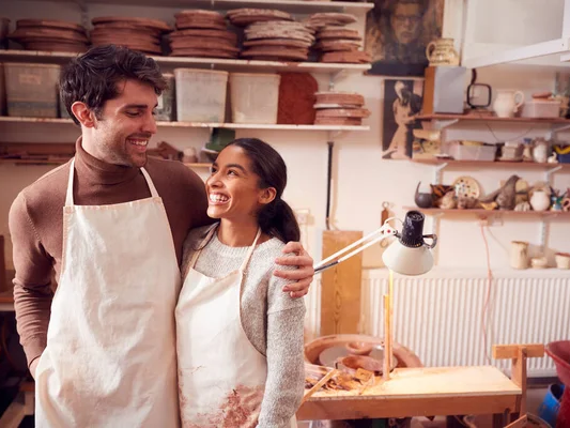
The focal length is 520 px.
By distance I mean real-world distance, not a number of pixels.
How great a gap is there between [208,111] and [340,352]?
5.39 feet

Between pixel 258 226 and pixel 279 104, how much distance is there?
6.80 ft

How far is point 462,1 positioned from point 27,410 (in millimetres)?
3929

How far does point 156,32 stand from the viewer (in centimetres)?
315

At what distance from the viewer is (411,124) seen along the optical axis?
3.77m

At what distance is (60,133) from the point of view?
3469mm

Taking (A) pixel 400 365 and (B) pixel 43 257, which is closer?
(B) pixel 43 257

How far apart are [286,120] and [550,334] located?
102 inches

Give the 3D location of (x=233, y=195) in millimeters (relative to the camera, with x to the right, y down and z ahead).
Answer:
(-143, -52, 1443)

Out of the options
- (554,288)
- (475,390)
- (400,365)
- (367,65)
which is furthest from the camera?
(554,288)

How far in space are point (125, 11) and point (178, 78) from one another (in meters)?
0.70

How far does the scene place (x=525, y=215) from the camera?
4006mm

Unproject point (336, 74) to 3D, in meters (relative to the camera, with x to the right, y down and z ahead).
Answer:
(0.35, -0.95, 3.52)

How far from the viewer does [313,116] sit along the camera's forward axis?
3.50m

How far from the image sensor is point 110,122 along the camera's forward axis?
1422 mm

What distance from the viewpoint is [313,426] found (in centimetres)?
281

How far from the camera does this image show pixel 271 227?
1551 millimetres

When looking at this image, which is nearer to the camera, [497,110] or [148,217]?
[148,217]

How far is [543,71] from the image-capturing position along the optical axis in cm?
385

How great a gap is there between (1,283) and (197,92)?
163cm

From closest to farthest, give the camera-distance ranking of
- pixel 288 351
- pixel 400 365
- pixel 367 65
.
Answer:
1. pixel 288 351
2. pixel 400 365
3. pixel 367 65

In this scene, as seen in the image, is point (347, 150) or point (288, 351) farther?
point (347, 150)

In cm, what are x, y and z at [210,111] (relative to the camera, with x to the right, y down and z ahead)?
(-46, -63, 322)
